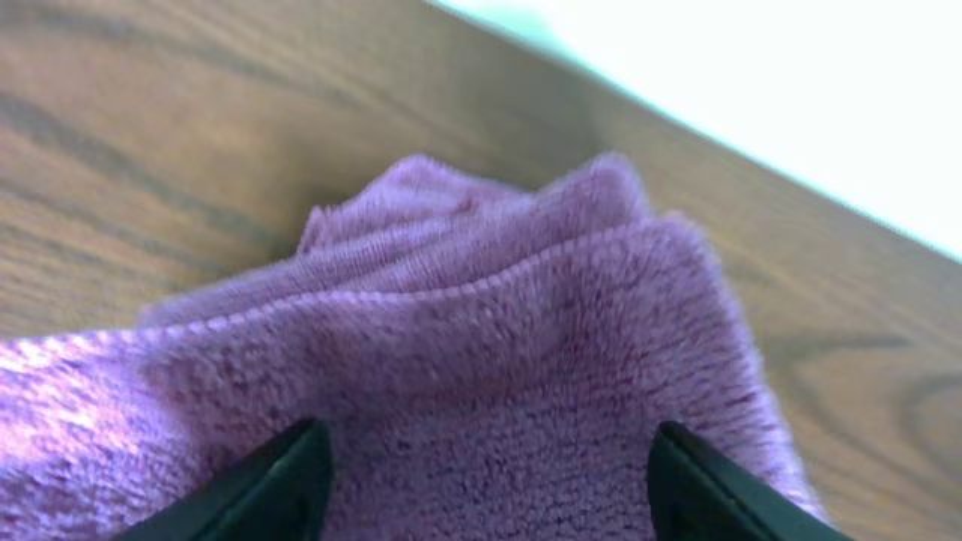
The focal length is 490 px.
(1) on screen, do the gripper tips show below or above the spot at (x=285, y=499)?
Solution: The gripper tips appear above the spot at (x=285, y=499) in the frame.
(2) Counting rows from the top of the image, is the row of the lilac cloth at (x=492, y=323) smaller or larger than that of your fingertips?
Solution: The row number is smaller for the lilac cloth at (x=492, y=323).
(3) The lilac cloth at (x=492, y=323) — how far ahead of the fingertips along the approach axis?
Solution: 0.034 m along the approach axis.
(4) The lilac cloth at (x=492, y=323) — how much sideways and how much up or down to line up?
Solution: Just 0.003 m to the right and 0.006 m up.
